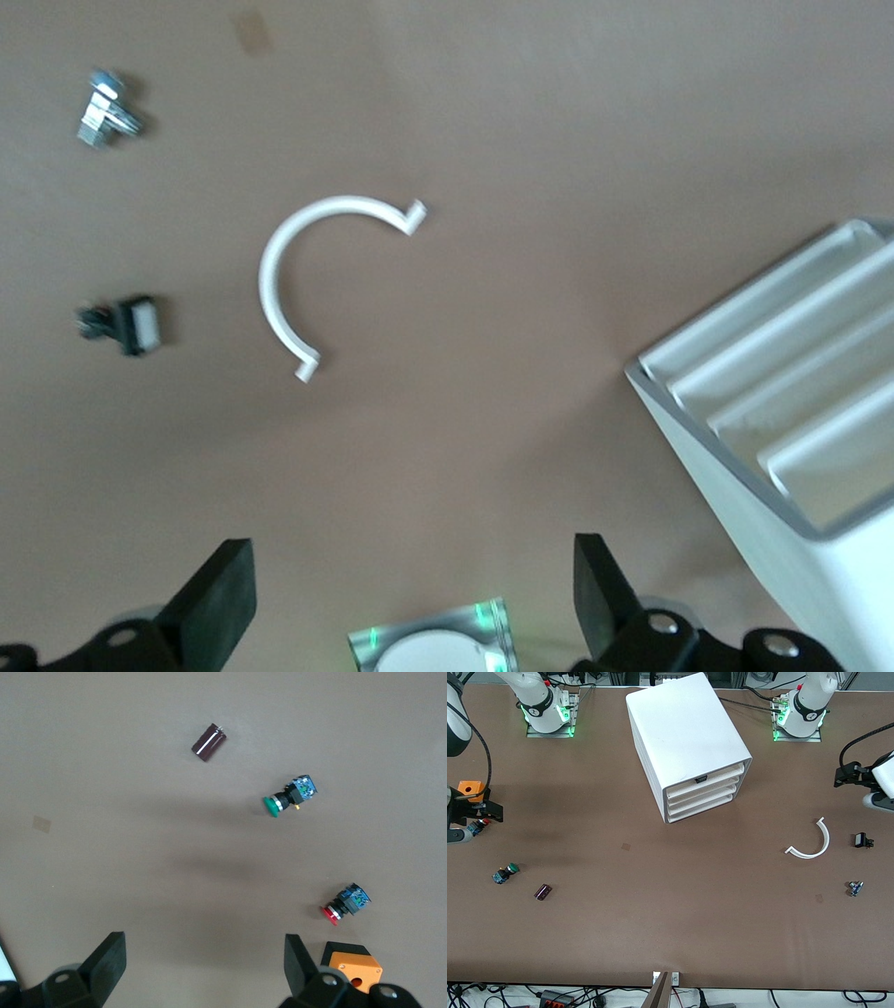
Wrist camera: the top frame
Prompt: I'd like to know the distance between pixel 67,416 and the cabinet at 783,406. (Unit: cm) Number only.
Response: 64

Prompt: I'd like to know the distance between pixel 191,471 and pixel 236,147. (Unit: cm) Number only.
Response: 32

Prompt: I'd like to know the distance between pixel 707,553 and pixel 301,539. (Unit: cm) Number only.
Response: 49

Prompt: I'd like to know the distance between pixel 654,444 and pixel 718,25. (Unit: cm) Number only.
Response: 42

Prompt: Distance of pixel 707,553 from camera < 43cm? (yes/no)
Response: no

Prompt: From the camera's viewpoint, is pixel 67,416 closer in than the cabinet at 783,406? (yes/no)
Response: no

